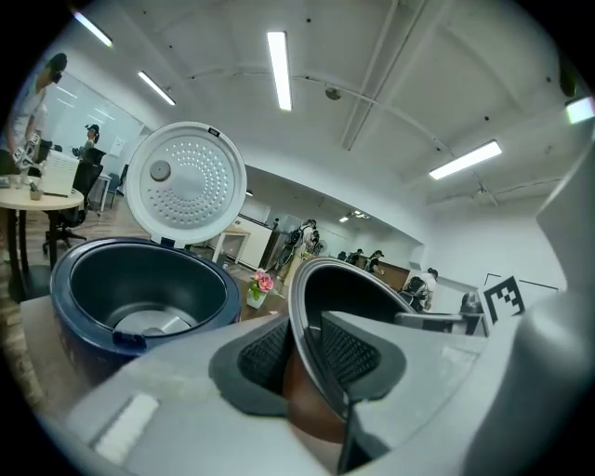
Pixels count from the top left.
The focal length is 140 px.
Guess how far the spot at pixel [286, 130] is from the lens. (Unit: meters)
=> about 2.732 m
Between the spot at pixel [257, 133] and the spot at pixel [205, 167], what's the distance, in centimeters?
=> about 361.5 cm
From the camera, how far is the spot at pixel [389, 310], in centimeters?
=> about 16.7 cm
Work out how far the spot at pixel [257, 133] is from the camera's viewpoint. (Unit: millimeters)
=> about 2771 mm
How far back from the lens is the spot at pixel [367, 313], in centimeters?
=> about 16.9 cm
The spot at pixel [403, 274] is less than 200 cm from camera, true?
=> no
